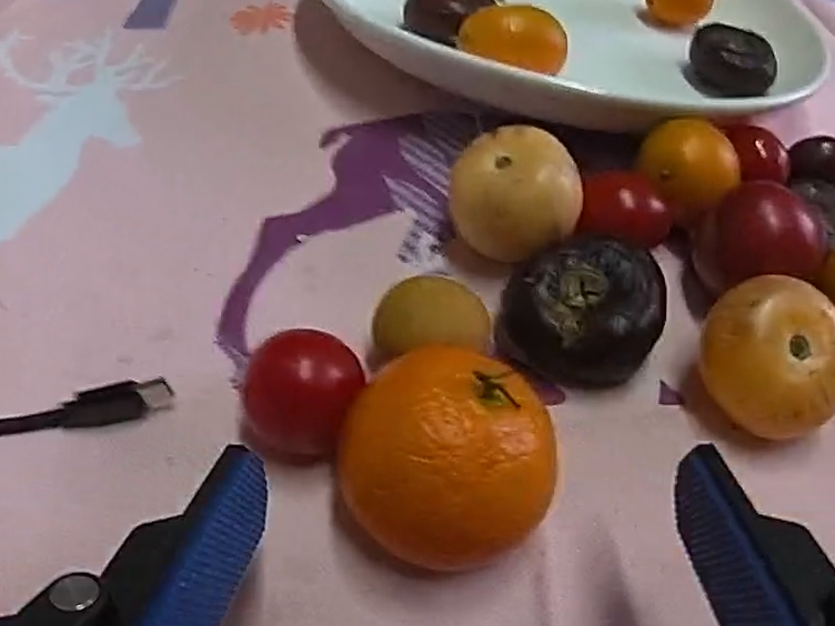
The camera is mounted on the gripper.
Question: Any idea how wide the small orange at <444, 452> is?
Answer: 4.3 centimetres

Question: Which is closer: the small orange at <444, 452>, the pink deer-print cloth at <99, 151>?
Answer: Pretty sure it's the small orange.

